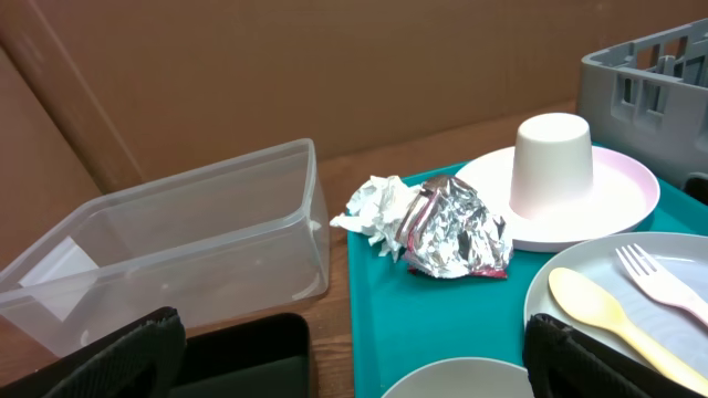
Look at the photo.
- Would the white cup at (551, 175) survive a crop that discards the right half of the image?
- no
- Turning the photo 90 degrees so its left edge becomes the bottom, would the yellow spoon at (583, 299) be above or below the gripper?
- above
